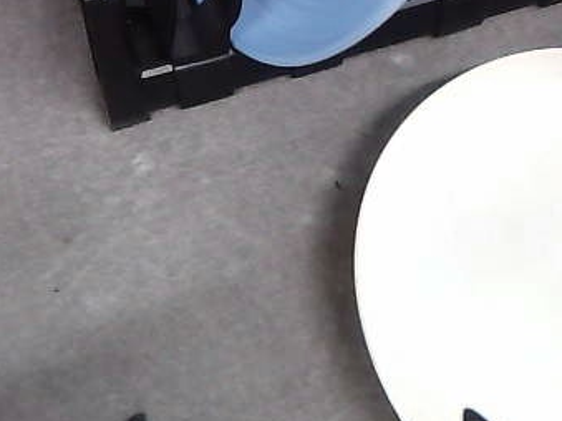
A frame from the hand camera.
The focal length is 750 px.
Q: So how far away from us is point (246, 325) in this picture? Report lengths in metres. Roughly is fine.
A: 0.29 metres
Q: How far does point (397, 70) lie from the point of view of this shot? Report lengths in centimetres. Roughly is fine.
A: 34 centimetres
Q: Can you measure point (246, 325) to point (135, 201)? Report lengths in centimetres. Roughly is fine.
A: 7 centimetres
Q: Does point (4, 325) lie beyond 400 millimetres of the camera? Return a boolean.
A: False
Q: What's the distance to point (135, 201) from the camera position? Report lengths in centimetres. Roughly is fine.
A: 30 centimetres
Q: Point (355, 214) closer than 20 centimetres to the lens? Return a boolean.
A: False
